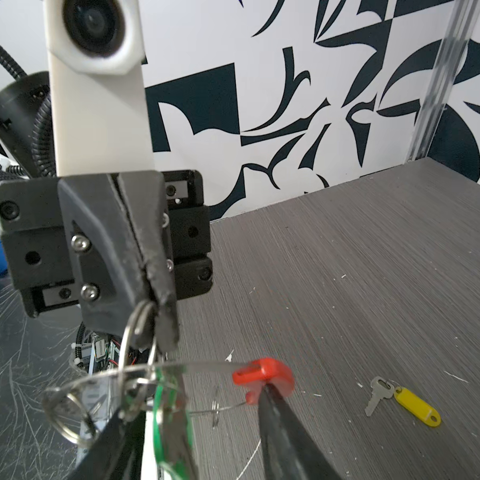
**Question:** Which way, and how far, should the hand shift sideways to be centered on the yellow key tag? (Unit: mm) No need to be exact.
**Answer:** right by 257 mm

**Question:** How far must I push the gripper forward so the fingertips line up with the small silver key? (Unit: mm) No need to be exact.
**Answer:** 168 mm

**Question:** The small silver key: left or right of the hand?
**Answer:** right

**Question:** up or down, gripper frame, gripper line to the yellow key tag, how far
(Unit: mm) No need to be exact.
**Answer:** down by 224 mm

